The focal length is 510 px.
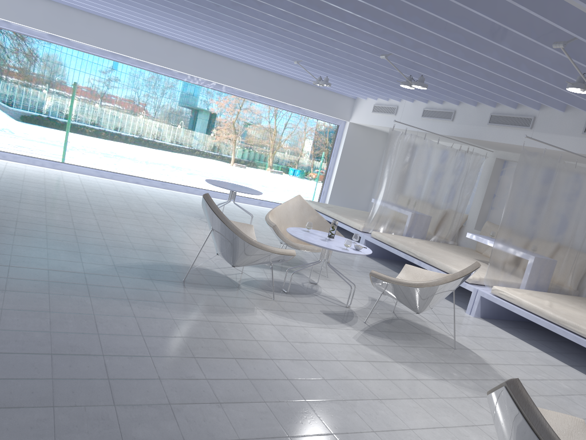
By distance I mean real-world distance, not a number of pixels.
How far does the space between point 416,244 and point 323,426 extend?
470 cm

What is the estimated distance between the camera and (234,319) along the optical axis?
12.0 feet

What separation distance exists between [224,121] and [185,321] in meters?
7.92

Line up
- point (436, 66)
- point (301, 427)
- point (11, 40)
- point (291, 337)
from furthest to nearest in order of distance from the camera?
point (11, 40) → point (436, 66) → point (291, 337) → point (301, 427)

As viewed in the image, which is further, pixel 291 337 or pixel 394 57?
pixel 394 57

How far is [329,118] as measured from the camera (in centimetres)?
1000

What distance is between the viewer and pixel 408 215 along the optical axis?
764 cm

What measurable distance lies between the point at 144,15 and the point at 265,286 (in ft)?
13.8

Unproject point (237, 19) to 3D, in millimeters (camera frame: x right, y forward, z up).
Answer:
(-596, 5476, 2164)

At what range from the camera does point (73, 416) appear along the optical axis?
83.2 inches

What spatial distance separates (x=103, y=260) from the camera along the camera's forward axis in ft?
13.8

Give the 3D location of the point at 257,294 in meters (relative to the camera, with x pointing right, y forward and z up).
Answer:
(-0.30, 4.34, -0.64)

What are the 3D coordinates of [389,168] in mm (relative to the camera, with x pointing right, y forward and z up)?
(1388, 7262, 741)

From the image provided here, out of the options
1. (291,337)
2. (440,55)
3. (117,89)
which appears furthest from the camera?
(117,89)

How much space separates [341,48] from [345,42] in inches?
15.5

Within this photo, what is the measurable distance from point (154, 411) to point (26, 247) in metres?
2.41

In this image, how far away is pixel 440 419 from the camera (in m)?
2.93

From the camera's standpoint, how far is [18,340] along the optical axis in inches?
103

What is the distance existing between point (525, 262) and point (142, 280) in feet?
13.7

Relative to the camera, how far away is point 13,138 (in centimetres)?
916

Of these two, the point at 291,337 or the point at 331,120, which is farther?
the point at 331,120

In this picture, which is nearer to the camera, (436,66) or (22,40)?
(436,66)

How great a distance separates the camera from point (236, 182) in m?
11.2
